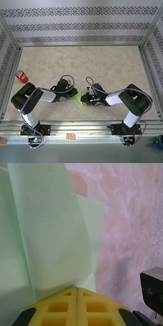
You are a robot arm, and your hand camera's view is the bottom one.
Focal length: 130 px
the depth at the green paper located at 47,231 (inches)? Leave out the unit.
2.7
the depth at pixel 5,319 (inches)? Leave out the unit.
2.4
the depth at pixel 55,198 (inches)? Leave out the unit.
2.8
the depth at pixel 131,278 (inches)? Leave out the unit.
8.2
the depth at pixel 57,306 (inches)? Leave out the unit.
2.8
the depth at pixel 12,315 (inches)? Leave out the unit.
2.5
